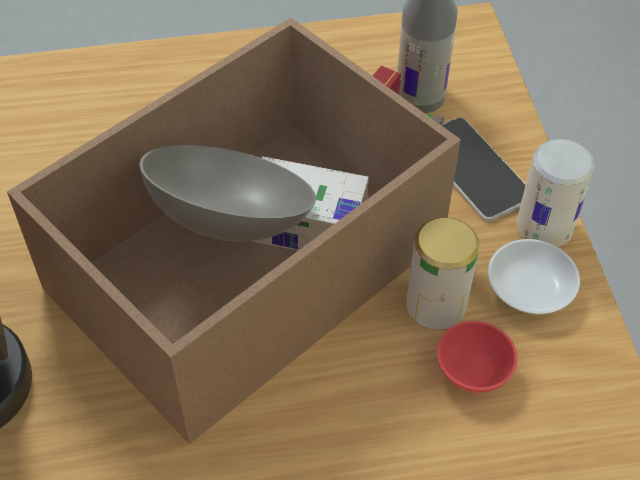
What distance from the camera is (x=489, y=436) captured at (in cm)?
103.7

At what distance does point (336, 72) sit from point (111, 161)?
0.880 feet

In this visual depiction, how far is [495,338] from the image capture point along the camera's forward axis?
3.562 feet

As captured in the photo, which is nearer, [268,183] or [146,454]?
[146,454]

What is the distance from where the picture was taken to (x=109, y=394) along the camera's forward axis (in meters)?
1.06

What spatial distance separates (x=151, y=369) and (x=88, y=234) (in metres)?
0.22

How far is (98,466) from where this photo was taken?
1015 mm

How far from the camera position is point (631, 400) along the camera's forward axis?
1063 mm

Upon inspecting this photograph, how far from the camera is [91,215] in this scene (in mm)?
1111

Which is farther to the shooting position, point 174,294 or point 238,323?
point 174,294

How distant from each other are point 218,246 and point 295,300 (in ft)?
0.67

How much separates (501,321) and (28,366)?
0.51m

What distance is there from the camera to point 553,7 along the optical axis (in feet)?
8.41

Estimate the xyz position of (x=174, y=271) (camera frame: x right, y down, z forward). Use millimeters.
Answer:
(-165, 36, 1156)

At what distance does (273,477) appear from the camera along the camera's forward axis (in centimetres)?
100.9

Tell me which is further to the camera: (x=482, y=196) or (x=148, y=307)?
(x=482, y=196)

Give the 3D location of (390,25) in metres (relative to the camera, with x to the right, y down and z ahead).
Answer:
(0.098, -0.297, 1.415)
